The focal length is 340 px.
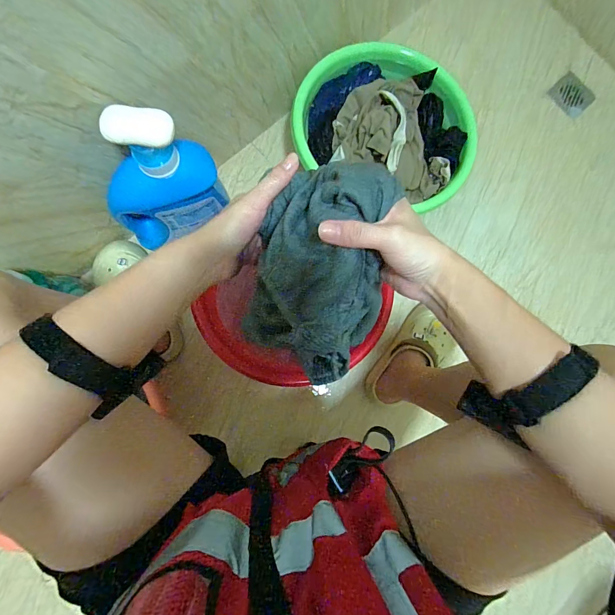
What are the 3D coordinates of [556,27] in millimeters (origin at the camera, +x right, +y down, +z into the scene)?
(603, -675, 829)

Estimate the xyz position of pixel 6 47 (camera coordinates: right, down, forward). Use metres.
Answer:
(-0.289, -0.250, 0.337)

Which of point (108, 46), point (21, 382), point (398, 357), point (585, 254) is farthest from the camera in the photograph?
point (585, 254)

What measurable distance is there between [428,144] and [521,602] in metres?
0.705

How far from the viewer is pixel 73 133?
1.481 feet

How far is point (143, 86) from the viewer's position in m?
0.468

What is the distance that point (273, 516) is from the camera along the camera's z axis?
346 millimetres

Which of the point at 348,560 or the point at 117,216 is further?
the point at 117,216

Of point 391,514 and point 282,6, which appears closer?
point 391,514

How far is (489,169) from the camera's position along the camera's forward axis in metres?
0.789

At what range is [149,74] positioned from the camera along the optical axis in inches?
18.19

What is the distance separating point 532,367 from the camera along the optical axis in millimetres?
245

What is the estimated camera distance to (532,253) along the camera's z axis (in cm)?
78.3

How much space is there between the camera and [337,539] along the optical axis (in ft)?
0.940

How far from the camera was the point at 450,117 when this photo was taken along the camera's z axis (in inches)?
27.23

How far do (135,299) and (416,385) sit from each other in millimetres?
556

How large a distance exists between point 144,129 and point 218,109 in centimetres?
23.0

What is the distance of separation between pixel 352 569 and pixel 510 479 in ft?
0.647

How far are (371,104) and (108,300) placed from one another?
1.983 ft

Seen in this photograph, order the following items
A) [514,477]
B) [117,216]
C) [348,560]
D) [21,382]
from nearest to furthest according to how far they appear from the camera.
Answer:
[21,382] < [348,560] < [514,477] < [117,216]

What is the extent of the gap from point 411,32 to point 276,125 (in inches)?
15.76

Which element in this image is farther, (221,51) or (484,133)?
(484,133)

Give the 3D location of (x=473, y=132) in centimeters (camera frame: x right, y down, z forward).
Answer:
(32.6, -34.1, 67.2)
